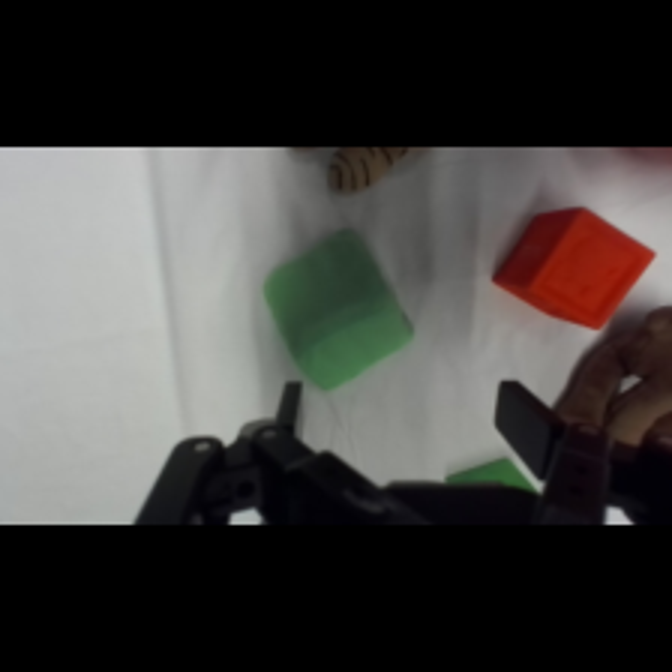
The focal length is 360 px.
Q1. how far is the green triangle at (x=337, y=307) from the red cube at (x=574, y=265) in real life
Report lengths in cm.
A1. 14.8

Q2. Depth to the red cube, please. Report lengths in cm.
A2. 22.2

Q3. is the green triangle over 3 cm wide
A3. Yep

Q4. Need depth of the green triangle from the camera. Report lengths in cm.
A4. 21.6

